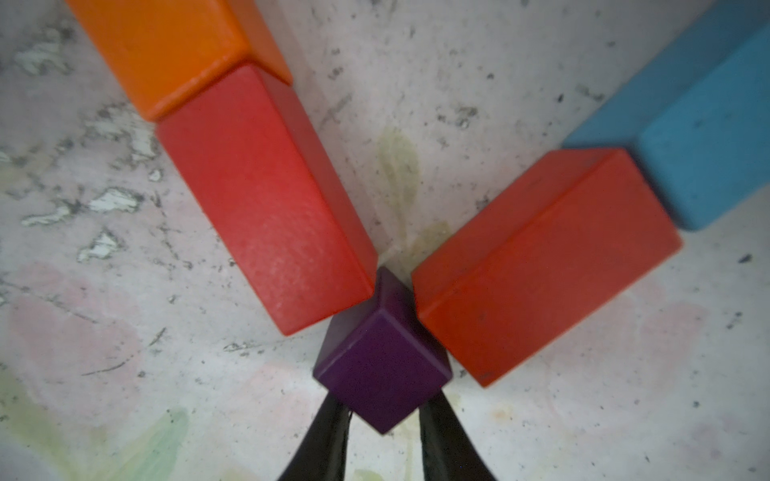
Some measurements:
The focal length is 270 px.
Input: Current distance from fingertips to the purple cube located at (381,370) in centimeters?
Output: 2.6 centimetres
